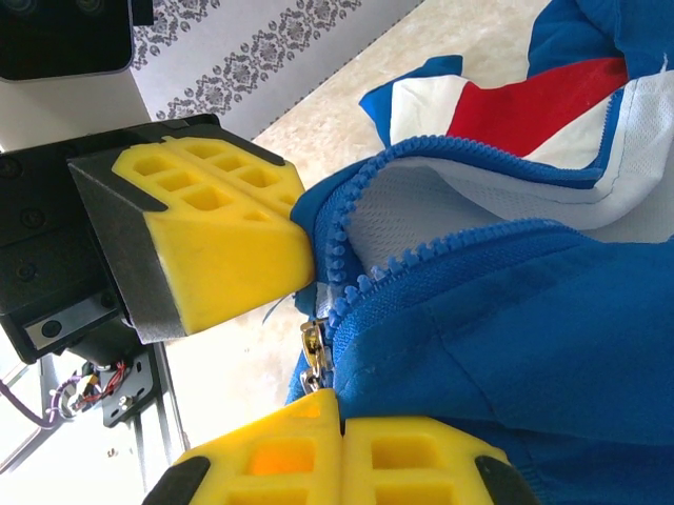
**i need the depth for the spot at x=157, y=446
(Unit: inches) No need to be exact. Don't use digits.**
fifteen inches

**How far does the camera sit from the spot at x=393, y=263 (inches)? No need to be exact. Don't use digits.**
three inches

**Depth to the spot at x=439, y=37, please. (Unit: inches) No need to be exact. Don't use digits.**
twenty-four inches

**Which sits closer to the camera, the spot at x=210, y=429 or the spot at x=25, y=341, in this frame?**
the spot at x=25, y=341

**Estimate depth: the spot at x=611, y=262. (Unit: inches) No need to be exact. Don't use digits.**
three inches

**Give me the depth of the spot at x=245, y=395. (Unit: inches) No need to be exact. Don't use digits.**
fifteen inches

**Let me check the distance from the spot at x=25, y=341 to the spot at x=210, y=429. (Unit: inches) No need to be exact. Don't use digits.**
eleven inches

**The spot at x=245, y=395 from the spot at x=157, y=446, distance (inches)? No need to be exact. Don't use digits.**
four inches

